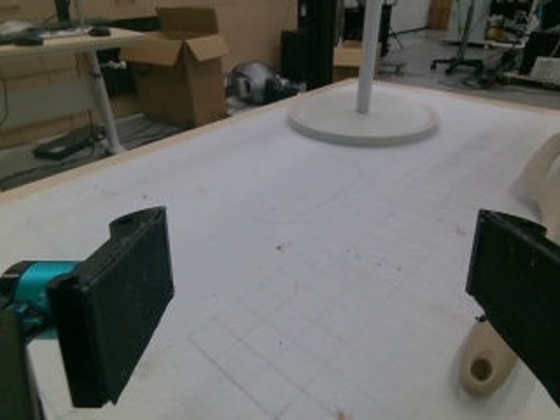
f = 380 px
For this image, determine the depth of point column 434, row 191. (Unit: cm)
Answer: Depth: 36 cm.
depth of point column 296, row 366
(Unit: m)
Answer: That's 0.21 m.
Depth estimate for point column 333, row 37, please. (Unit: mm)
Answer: Close to 1464 mm.
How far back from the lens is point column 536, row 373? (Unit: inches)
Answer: Roughly 3 in from the viewpoint.
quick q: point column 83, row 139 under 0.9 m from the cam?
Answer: no
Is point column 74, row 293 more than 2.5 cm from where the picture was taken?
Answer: yes
